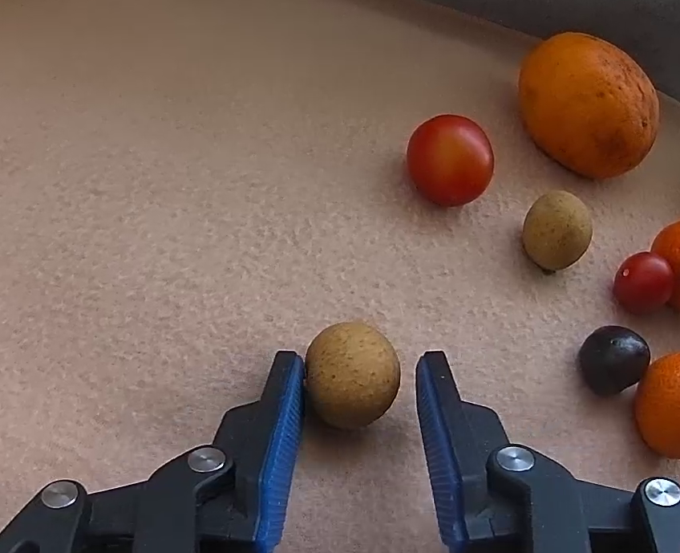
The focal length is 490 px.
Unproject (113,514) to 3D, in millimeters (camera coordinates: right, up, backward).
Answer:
(-37, -40, -68)

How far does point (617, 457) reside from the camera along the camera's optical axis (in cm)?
13.4

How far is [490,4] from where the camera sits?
230 millimetres

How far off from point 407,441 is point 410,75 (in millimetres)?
164

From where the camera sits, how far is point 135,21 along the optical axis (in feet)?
0.605

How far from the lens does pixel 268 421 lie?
9.1 centimetres

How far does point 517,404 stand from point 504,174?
99mm

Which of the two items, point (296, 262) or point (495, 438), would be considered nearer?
point (495, 438)

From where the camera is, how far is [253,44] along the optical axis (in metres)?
0.195

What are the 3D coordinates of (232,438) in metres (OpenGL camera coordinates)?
(-0.020, -0.030, -0.087)

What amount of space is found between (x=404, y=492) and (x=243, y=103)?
142 mm

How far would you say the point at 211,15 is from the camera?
0.199m

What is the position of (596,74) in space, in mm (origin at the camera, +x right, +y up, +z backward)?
(108, 84, -175)

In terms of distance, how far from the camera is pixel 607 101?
0.573 feet

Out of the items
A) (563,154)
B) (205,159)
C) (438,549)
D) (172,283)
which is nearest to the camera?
(438,549)

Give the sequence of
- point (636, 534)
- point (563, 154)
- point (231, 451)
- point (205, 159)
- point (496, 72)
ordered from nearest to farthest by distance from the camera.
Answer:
point (636, 534) → point (231, 451) → point (205, 159) → point (563, 154) → point (496, 72)

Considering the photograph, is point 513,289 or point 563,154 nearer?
point 513,289

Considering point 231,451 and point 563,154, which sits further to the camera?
point 563,154

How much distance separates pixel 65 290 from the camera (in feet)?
0.388

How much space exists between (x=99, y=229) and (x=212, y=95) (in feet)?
0.233

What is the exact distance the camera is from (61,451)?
97 millimetres

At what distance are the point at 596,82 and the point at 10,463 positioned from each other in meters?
0.238

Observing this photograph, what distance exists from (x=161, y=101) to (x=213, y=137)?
27 mm
